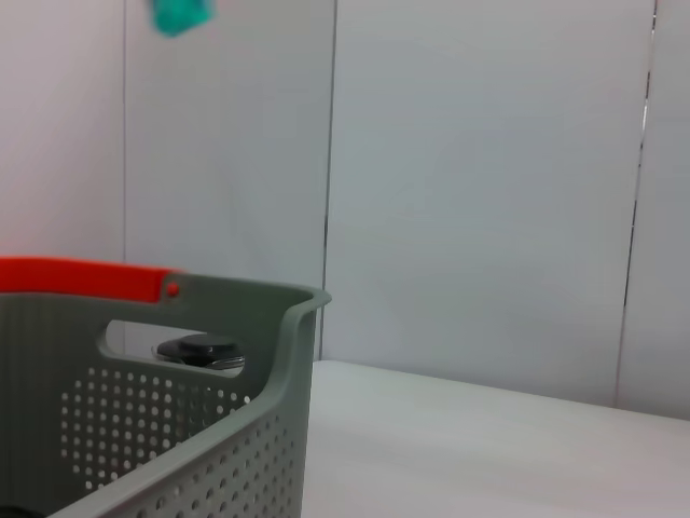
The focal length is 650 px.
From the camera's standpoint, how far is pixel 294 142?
808mm

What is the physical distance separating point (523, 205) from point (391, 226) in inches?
6.69

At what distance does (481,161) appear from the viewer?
2.738 feet

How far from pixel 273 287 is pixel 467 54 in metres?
0.550

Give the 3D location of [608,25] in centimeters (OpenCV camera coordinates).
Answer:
(31.6, -27.8, 77.5)

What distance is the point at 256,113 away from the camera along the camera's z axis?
2.375 ft

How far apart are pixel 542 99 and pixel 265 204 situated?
36.1 centimetres

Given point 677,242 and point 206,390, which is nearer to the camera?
point 206,390

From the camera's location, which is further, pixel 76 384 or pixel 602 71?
pixel 602 71

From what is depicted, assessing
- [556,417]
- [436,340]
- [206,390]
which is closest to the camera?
[206,390]

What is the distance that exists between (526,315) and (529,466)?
264 mm

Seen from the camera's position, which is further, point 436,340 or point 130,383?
point 436,340

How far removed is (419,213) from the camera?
0.865 m

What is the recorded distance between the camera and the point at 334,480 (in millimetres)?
561

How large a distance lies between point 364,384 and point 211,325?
44.0cm

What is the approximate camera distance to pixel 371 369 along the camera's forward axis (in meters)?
0.892

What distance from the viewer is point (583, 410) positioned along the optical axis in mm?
777

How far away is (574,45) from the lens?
31.03 inches

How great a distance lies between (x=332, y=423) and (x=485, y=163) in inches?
14.99

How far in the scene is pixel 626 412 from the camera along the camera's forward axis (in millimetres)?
778

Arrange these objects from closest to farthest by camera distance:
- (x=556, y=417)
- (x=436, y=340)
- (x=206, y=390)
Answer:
(x=206, y=390)
(x=556, y=417)
(x=436, y=340)

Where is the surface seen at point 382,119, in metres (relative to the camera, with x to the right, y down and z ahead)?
(0.059, -0.190, 0.867)

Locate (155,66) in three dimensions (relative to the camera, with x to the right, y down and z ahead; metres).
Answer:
(-0.158, -0.171, 0.575)
